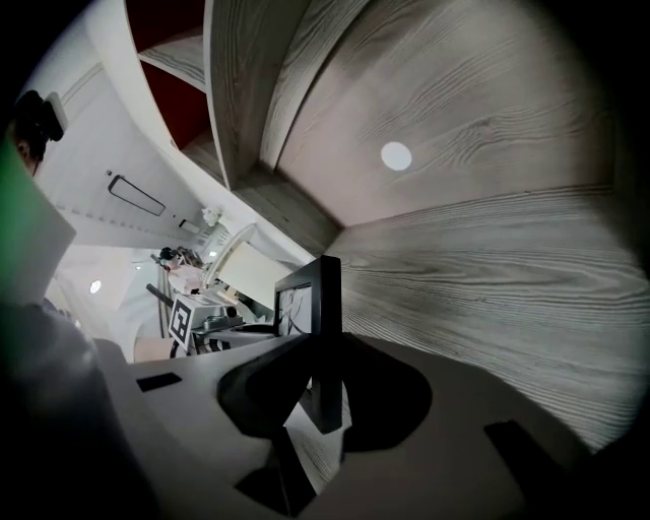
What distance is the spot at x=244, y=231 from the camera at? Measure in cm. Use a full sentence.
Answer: The spot at x=244, y=231 lies at roughly 87.4 centimeters from the camera.
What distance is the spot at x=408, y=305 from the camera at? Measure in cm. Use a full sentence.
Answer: The spot at x=408, y=305 lies at roughly 17.7 centimeters from the camera.
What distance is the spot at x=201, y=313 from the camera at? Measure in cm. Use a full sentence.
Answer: The spot at x=201, y=313 lies at roughly 17.4 centimeters from the camera.
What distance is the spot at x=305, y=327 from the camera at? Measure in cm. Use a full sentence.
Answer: The spot at x=305, y=327 lies at roughly 11.6 centimeters from the camera.
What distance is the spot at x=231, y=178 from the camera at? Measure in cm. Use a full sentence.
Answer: The spot at x=231, y=178 lies at roughly 30.1 centimeters from the camera.
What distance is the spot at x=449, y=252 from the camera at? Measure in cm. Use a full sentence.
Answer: The spot at x=449, y=252 lies at roughly 16.8 centimeters from the camera.
